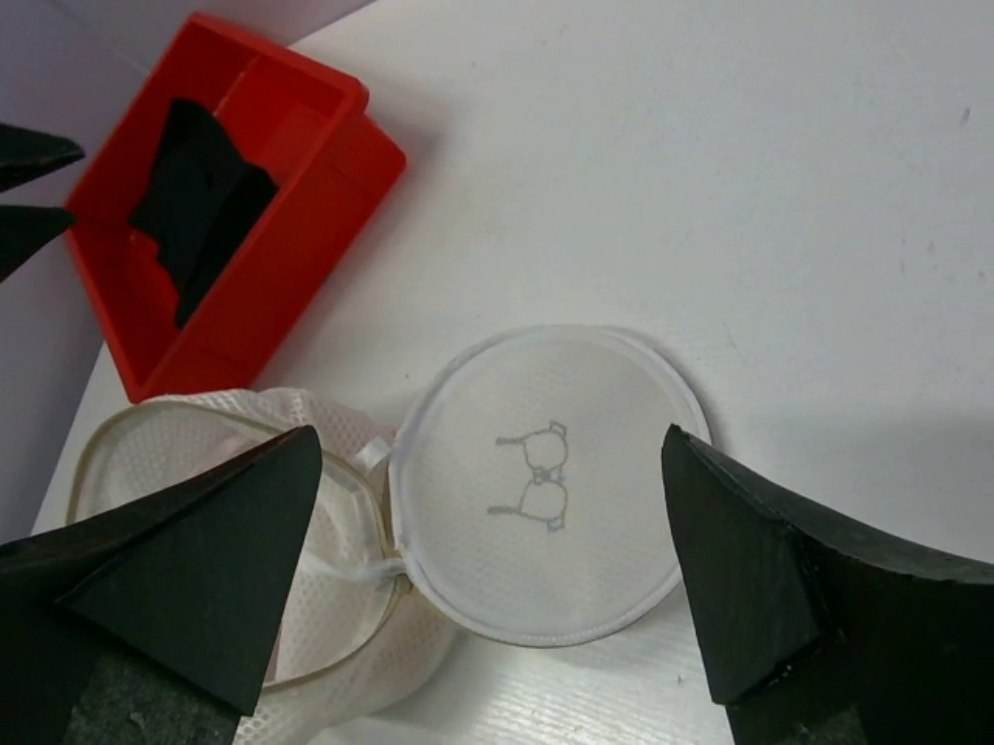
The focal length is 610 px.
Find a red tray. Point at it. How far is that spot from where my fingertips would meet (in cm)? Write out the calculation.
Where the fingertips would meet: pixel (487, 445), depth ≈ 14.9 cm
Red tray: pixel (288, 109), depth ≈ 64.7 cm
Forward = object depth − fingertip depth = 64.7 − 14.9 = 49.8 cm
Right of the fingertips ≈ -23.1 cm
Down from the fingertips ≈ -29.6 cm
Straight-line distance = √(forward² + right² + down²) = √(49.8² + (-23.1)² + (-29.6)²) = 62.4 cm
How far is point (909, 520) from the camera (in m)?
0.237
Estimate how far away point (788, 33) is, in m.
0.345
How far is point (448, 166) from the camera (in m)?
0.469
